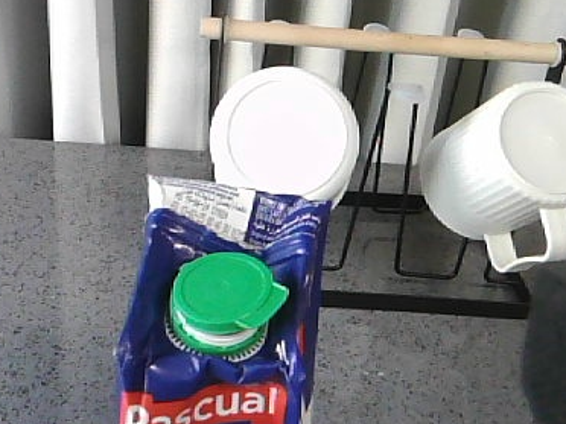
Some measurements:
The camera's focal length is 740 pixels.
Q1. I need to know which of the surface at (403,368) and the surface at (467,243) is farther from the camera. Reply in plain English.
A1. The surface at (467,243) is further.

Q2. Is the surface at (248,359) or is the surface at (476,315) the farther one from the camera? Reply in plain English.
A2. The surface at (476,315).

Q3. Depth estimate for the surface at (318,266), please. (in inches) Reply in plain English.
A3. About 9.6 inches from the camera.

Q4. Need the farther of the surface at (330,243) and the surface at (242,406) from the camera. Reply in plain English.
A4. The surface at (330,243) is further away.

Q5. Between the surface at (467,243) and the surface at (403,368), what's the distance? (in inches) Reply in plain English.
A5. roughly 5.6 inches

Q6. dist the surface at (248,359) to the surface at (242,406)? (in inches) Reply in plain English.
A6. About 0.7 inches, straight-line.

